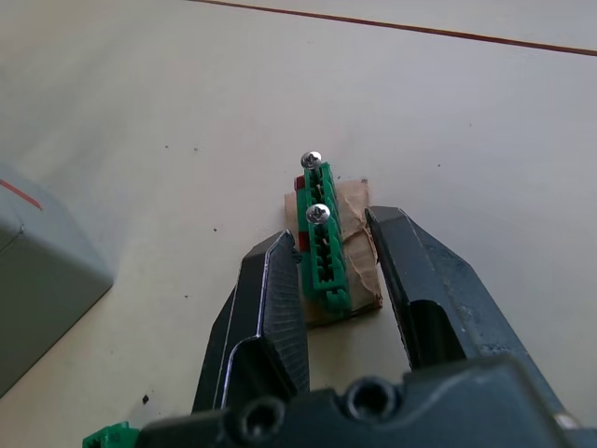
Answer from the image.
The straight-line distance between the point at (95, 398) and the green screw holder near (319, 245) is 9.3 cm.
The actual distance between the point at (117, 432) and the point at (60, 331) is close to 6.0 cm.
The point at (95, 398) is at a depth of 12.1 cm.
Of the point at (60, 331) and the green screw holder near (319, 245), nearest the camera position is the green screw holder near (319, 245).
